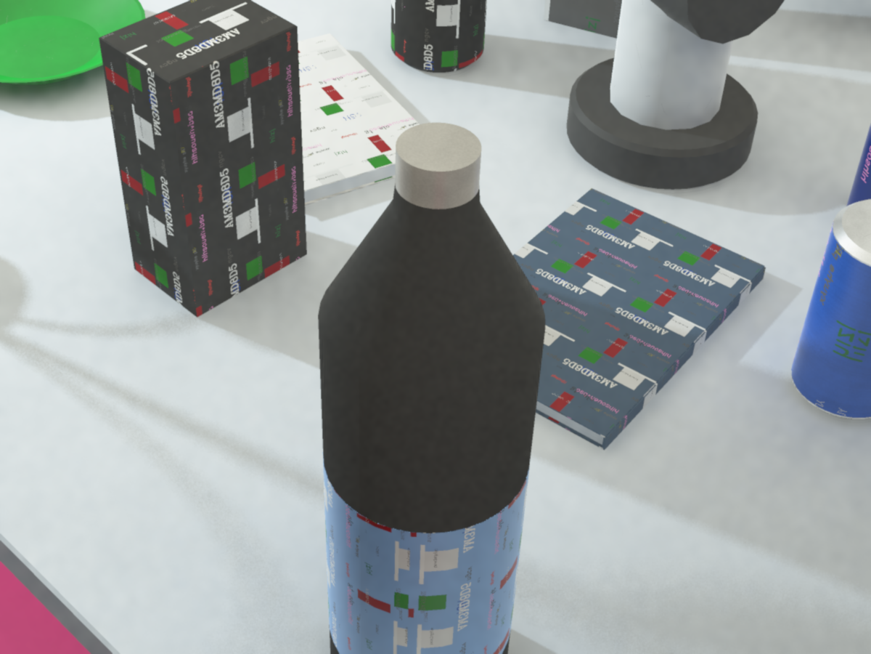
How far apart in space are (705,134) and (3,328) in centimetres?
50.5

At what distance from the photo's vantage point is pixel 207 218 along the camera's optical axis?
0.822m

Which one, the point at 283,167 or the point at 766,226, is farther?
the point at 766,226

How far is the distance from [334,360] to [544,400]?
318 millimetres

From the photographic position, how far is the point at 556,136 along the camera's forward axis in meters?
1.029

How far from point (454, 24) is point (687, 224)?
256 millimetres

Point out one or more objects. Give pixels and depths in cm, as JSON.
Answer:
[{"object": "bottle", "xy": [427, 414], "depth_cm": 49.3}]

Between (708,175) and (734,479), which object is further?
(708,175)

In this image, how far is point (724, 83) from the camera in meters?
0.984

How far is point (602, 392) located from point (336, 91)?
0.369 metres

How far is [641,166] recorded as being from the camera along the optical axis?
3.177 feet

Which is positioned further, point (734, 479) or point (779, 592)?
point (734, 479)

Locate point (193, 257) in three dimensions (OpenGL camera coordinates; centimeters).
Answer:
(-15.0, 4.3, -83.0)

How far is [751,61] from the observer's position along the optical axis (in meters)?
1.122

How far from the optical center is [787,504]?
0.760m

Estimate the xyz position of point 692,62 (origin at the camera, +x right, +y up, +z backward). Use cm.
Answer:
(18.1, 18.6, -94.2)

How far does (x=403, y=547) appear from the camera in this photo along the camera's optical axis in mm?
546

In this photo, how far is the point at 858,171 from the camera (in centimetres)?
92.9
